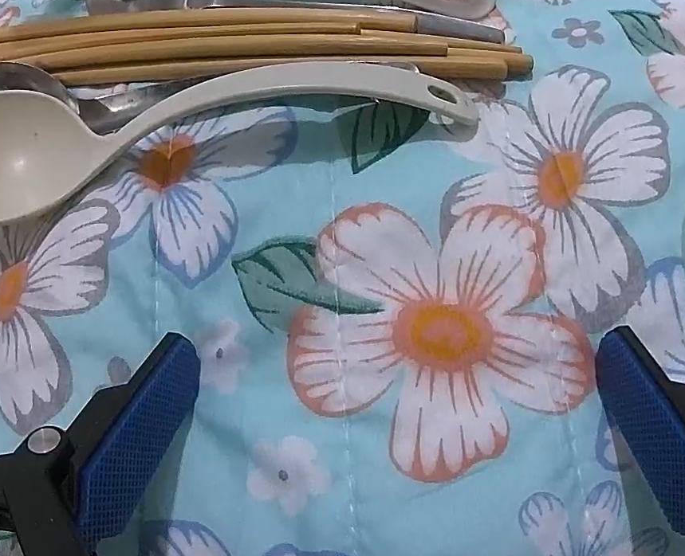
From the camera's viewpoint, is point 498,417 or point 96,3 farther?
point 96,3

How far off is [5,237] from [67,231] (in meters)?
0.027

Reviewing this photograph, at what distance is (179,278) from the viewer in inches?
4.72

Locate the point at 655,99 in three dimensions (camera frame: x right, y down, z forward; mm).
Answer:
(98, -53, 124)

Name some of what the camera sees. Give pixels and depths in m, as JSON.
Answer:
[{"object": "chopsticks", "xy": [208, 44], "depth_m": 0.142}]

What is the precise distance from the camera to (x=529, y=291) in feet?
0.360

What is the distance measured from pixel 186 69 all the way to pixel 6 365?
0.354 ft

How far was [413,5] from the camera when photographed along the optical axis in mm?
150

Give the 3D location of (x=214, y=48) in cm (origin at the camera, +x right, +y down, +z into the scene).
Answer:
(-4.3, -7.2, 14.2)

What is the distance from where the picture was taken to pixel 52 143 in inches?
5.31

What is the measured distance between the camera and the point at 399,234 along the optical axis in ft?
0.391

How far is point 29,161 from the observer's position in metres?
0.129

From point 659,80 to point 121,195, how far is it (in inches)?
6.75

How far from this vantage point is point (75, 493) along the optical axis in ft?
0.219

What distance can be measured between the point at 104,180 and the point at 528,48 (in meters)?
0.139

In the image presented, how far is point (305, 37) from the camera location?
13.8 centimetres

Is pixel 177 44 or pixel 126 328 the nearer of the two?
pixel 126 328

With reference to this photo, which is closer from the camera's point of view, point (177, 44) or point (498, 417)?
point (498, 417)
